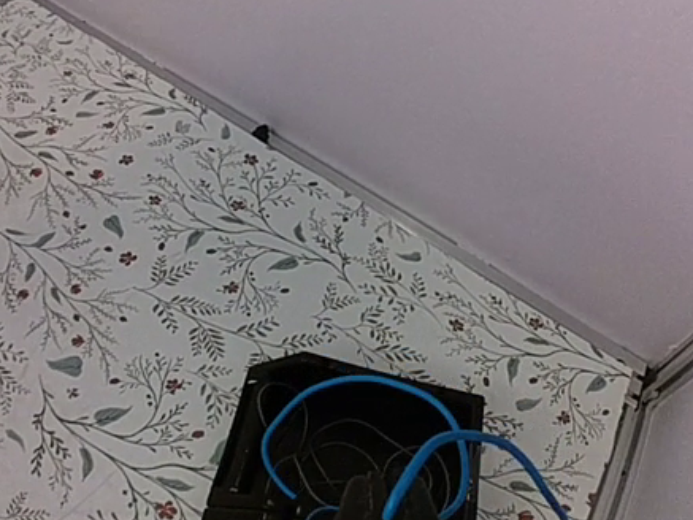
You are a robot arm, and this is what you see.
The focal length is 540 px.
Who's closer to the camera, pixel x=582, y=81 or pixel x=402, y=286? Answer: pixel x=582, y=81
